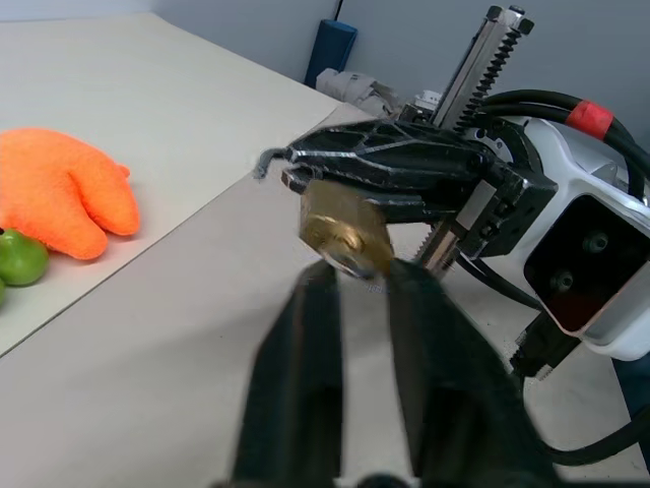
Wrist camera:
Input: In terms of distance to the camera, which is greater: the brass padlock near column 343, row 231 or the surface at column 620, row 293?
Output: The surface at column 620, row 293.
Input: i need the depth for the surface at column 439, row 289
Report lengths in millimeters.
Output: 83mm.
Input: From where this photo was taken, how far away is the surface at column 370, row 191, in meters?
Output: 0.121m.
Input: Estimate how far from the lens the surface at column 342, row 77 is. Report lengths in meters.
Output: 1.276m.
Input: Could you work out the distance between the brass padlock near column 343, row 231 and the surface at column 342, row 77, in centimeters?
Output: 130.2cm.
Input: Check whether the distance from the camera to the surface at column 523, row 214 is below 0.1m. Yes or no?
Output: No.
